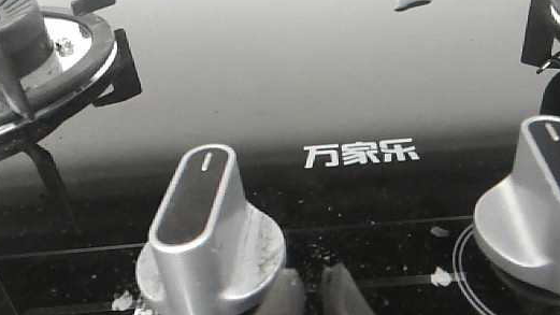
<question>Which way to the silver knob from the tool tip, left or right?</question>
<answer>Left.</answer>
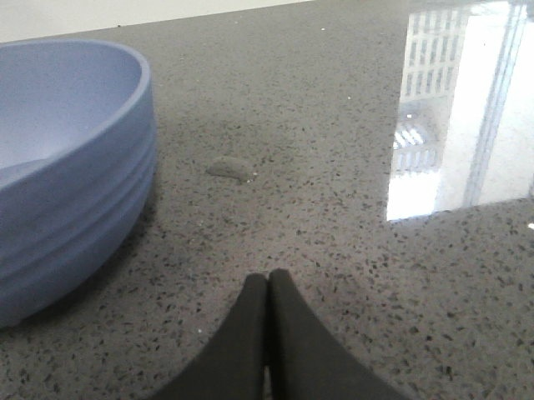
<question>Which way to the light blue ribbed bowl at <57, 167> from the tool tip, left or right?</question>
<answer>Left.</answer>
